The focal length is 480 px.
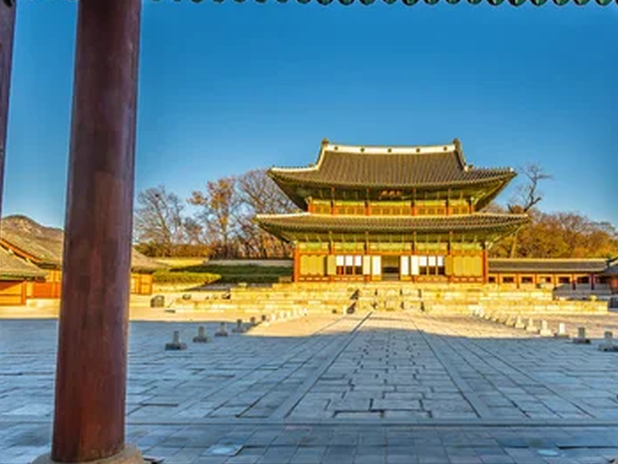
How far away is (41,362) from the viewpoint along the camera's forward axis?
852cm

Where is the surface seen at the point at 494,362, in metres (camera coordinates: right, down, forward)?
(3.10, 2.18, 7.43)

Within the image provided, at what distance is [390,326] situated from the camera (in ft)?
47.9

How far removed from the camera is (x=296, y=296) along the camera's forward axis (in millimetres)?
25183

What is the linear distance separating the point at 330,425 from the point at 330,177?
25.5m

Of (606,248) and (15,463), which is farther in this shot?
(606,248)

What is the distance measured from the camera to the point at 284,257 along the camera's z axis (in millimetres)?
40582

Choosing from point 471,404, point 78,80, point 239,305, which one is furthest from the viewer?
point 239,305

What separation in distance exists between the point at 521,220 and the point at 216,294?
18062 mm

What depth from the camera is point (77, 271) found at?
301 cm

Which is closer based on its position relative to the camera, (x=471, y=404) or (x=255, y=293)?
(x=471, y=404)

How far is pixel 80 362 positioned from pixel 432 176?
91.4 ft

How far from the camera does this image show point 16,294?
88.5ft

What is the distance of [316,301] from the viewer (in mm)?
23777

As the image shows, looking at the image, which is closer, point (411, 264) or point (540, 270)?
point (411, 264)

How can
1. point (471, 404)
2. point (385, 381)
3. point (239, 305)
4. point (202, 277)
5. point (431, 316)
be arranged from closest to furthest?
1. point (471, 404)
2. point (385, 381)
3. point (431, 316)
4. point (239, 305)
5. point (202, 277)

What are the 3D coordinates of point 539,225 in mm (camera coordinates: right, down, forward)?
(23020, -615, 44720)

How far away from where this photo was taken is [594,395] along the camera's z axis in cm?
478

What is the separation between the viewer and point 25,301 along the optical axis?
26920mm

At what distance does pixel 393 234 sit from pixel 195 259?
1976 cm

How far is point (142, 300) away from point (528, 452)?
99.2 feet

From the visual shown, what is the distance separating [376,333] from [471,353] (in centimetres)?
413

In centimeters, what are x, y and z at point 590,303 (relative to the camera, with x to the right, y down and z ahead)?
(1452, 369, 2243)
